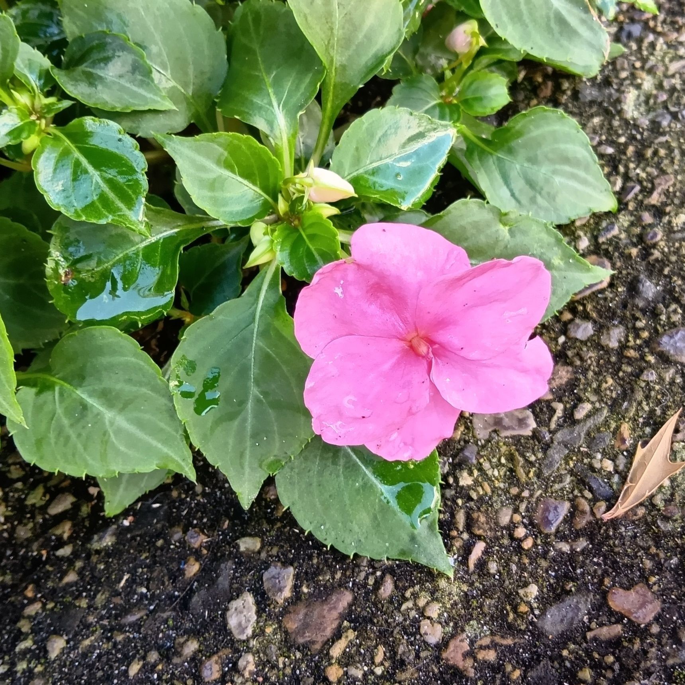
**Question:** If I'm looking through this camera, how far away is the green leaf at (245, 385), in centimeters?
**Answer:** 18.1 cm

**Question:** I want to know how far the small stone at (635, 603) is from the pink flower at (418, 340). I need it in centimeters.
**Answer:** 7.4 cm

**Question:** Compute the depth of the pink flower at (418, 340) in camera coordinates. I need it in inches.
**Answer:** 6.6 in

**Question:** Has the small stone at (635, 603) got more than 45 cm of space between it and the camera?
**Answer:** no

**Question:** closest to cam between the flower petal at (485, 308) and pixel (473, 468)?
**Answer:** the flower petal at (485, 308)

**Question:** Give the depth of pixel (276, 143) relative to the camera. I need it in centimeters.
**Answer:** 19.2 cm

